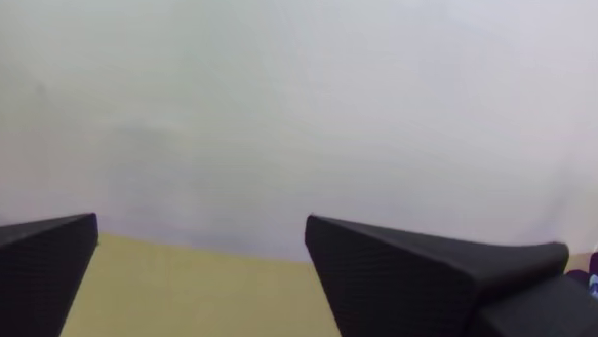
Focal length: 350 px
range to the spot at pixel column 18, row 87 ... 0.46 m
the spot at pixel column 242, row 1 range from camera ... 0.45 m
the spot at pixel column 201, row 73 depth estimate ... 0.49 m
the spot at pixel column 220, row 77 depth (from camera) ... 0.50 m
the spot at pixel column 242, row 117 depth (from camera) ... 0.53 m
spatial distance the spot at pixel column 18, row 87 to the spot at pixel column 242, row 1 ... 0.42 m
